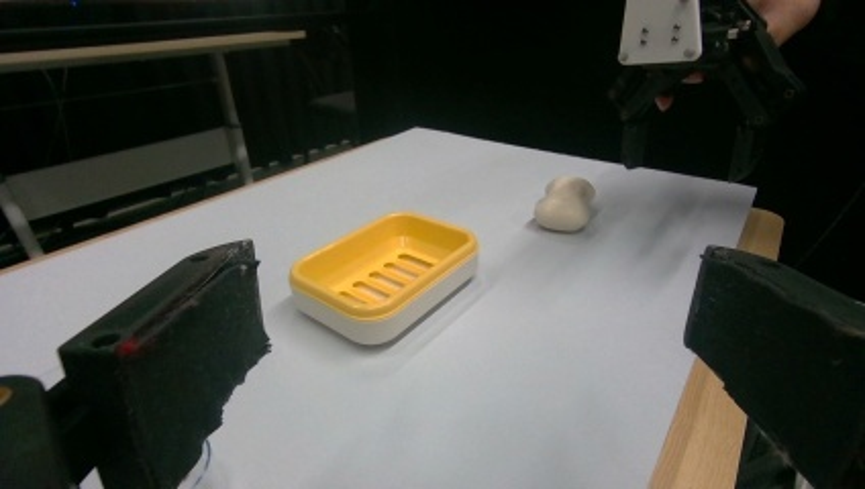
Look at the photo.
I'd like to know the width of the soap. Tell me briefly. Maybe 51 millimeters.
Which object, the soap or the yellow dish, has more distance to the camera? Tell me briefly. The more distant is the soap.
